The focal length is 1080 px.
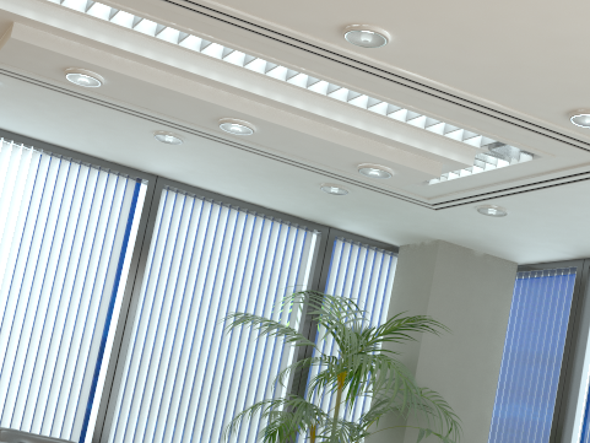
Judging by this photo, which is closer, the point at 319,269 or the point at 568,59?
the point at 568,59

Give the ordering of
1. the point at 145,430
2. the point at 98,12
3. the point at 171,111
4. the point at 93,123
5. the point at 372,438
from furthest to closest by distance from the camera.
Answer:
the point at 372,438 > the point at 145,430 > the point at 93,123 > the point at 171,111 > the point at 98,12

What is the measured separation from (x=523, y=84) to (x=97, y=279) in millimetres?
4191

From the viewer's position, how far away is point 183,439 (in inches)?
342

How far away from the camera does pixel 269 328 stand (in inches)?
332

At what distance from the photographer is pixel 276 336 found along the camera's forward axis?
838 centimetres

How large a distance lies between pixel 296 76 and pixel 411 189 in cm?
196

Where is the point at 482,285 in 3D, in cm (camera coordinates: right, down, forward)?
(155, 54, 925)

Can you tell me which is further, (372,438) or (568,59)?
(372,438)

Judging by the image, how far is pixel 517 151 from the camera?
6689mm

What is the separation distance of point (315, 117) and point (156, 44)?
1024 millimetres

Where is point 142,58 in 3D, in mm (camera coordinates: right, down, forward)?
(-809, -865, 5750)

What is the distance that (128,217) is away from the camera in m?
8.74

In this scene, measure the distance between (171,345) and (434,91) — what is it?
3857 millimetres

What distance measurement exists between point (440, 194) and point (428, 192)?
9 cm

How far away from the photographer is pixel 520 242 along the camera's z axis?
8.69 m

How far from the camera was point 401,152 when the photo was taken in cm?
654

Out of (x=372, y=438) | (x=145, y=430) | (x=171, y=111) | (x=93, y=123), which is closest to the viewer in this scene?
(x=171, y=111)

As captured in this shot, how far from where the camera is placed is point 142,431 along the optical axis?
28.1 feet

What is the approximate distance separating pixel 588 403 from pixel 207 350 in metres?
2.99

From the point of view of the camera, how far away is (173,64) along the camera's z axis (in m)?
5.79

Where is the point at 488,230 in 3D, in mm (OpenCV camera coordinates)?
(1461, 74, 8492)

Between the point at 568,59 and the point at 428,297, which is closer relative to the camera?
the point at 568,59
